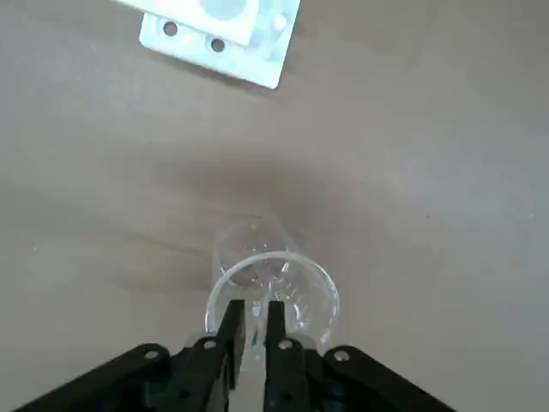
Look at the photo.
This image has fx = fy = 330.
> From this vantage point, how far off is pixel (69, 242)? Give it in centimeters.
Looks like 25.2 cm.
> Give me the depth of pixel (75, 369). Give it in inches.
I'd estimate 10.8 in.
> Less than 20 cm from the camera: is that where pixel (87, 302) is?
no
